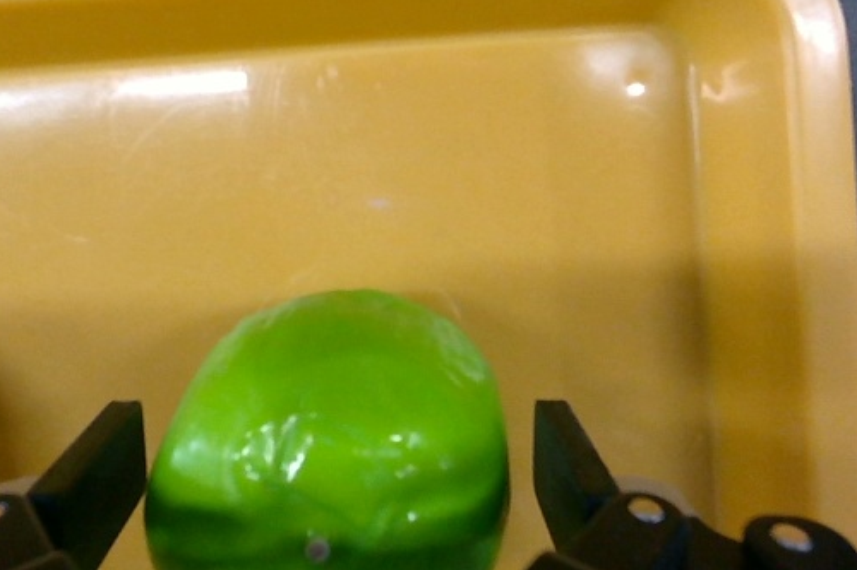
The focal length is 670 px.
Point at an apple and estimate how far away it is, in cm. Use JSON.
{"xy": [333, 435], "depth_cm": 11.5}
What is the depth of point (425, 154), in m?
0.179
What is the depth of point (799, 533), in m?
0.096
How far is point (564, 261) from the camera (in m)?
0.178
